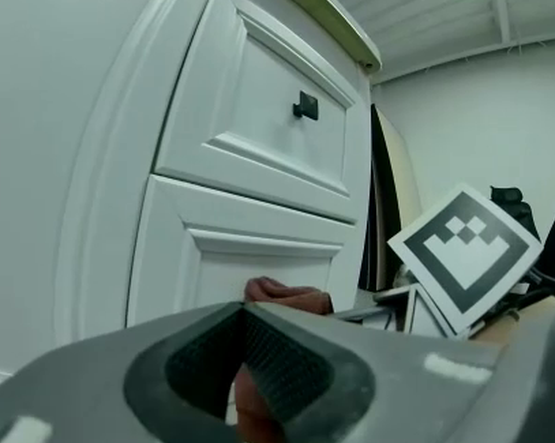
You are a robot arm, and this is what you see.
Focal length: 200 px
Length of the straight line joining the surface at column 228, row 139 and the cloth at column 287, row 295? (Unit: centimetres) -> The direct distance between the surface at column 228, row 139 and the cloth at column 287, row 295 works out to 13.7 cm.
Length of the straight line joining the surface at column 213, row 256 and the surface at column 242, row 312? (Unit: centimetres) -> The direct distance between the surface at column 213, row 256 and the surface at column 242, row 312 works out to 7.3 cm.
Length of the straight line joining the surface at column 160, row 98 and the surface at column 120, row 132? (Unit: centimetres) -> The direct distance between the surface at column 160, row 98 and the surface at column 120, row 132 works out to 4.1 cm.
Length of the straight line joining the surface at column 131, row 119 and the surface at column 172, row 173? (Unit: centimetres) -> The direct distance between the surface at column 131, row 119 and the surface at column 172, row 173 works out to 5.0 cm.
